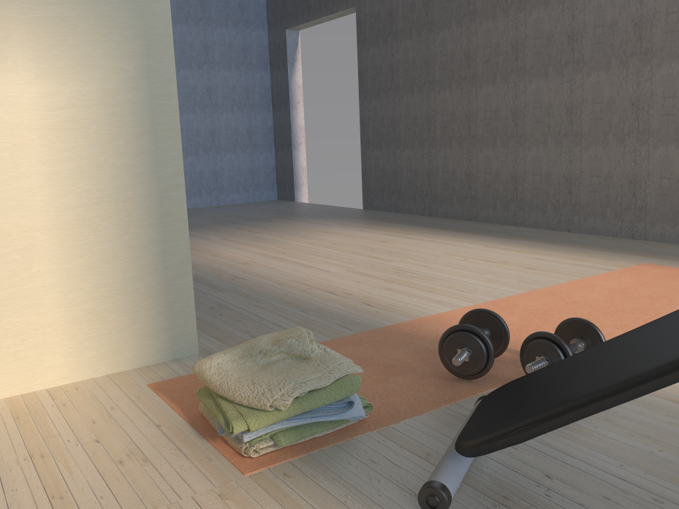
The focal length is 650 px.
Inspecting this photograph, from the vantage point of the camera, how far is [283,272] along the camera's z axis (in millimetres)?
3757

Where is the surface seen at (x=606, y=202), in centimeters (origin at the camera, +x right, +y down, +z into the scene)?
(184, -36, 449)

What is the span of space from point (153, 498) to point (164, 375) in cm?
78

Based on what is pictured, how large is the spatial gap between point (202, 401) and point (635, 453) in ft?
3.53

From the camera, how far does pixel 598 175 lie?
451cm

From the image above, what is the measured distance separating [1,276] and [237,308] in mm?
1181

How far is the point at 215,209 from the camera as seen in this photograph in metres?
7.53

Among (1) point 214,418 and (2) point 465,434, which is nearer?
(2) point 465,434

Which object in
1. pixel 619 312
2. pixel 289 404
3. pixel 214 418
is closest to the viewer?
pixel 289 404

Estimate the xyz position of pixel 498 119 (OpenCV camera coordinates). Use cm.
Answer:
(127, -108, 518)

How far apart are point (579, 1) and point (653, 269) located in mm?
2084

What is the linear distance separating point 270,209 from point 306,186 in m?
1.05

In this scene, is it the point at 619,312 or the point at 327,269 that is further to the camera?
the point at 327,269

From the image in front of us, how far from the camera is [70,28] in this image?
1.99 m

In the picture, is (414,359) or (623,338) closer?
(623,338)

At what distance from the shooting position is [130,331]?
222 cm

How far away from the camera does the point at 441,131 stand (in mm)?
5739

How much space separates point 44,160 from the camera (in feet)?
6.56

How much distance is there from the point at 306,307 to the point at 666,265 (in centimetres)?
201

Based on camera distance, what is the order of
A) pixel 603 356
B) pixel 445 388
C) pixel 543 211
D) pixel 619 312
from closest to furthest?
pixel 603 356, pixel 445 388, pixel 619 312, pixel 543 211

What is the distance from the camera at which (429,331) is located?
8.28 feet

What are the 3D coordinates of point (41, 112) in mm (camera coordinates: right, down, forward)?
(-916, -438, 1975)

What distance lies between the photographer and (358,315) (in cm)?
280
